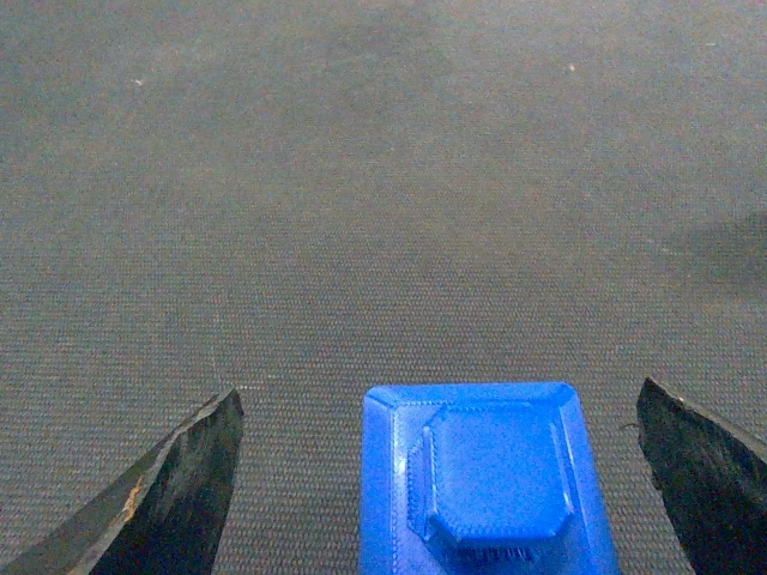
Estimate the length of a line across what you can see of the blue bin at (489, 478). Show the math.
Actual size ≈ 4.1 cm
Opposite edges: (362, 478), (597, 478)
Size in pixels = 597 - 362 = 235 px
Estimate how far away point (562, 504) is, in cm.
7.0
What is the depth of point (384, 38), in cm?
33.6
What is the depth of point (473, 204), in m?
0.23
